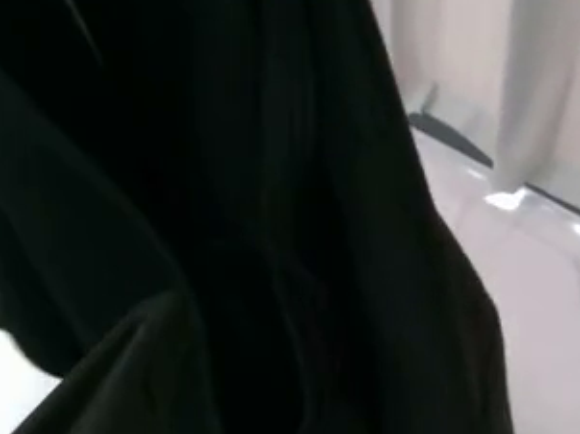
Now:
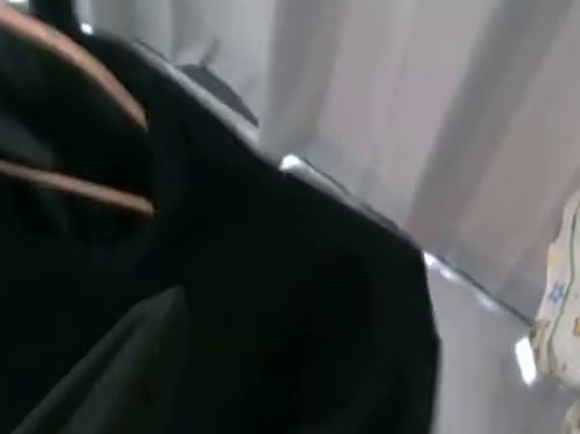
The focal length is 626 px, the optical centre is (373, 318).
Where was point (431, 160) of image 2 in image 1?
out of view
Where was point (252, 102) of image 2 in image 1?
[480, 141]
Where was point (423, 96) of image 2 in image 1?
out of view
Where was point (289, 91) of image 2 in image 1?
[520, 120]
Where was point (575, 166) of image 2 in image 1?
out of view
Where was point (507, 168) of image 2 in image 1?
out of view
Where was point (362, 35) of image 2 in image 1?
out of view
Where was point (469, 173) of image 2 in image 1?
out of view
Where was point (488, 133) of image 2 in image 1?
out of view
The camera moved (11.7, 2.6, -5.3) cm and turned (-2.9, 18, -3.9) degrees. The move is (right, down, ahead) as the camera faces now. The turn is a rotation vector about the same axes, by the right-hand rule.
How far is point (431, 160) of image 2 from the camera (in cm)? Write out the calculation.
Match in image 1: out of view, so can't triangulate
Estimated depth: about 137.6 cm
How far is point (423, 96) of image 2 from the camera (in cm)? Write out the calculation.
Match in image 1: out of view, so can't triangulate
Estimated depth: about 129.5 cm
